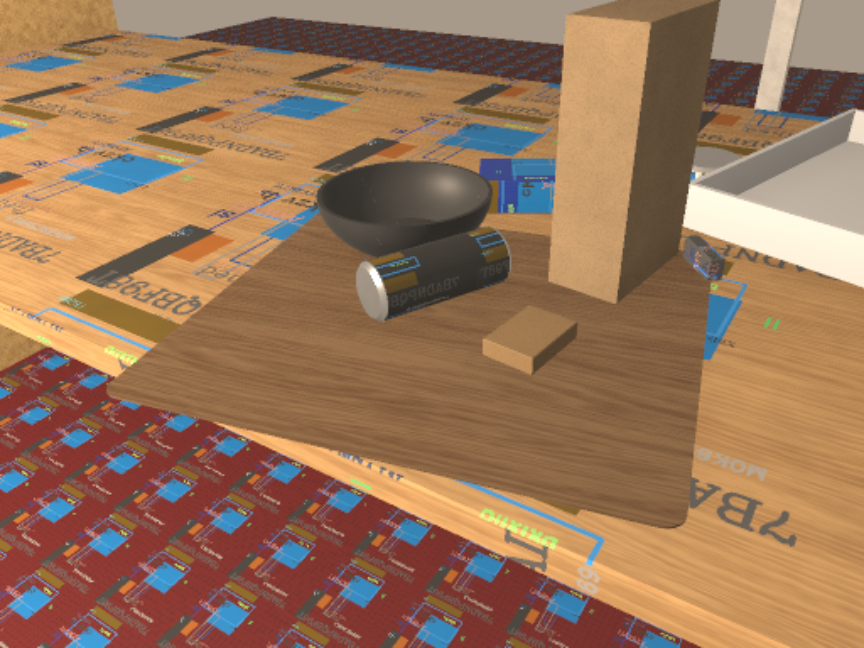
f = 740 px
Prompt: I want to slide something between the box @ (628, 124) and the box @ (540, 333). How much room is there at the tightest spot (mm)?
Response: 68 mm

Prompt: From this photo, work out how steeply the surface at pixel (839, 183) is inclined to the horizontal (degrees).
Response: 0°

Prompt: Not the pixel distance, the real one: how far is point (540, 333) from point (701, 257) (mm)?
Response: 207 mm

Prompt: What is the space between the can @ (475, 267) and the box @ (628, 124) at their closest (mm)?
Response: 38 mm

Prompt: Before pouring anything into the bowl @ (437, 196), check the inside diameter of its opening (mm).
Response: 169 mm

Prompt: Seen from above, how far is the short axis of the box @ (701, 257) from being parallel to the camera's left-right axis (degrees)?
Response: 8°

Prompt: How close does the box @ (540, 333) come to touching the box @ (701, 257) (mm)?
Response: 163 mm

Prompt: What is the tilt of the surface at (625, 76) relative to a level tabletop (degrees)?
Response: 90°

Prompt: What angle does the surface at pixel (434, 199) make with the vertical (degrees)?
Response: 43°

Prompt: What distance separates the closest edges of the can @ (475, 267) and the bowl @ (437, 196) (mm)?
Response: 12 mm

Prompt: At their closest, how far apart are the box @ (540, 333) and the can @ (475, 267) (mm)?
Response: 50 mm

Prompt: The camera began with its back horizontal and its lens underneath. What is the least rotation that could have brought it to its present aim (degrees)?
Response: 58°

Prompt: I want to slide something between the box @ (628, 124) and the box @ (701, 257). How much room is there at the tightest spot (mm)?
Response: 7 mm

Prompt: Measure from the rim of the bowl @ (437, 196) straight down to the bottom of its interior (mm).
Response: 52 mm

